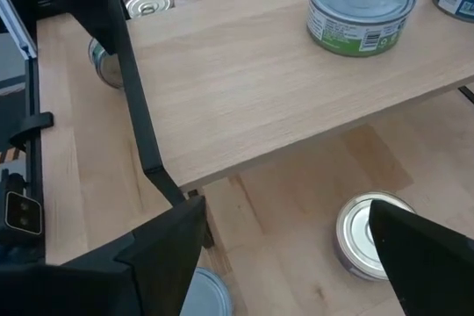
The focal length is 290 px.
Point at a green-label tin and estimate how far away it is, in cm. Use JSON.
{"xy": [355, 26], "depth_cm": 21.0}
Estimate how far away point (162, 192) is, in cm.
18.2
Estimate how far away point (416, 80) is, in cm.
22.2
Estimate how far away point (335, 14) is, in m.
0.213
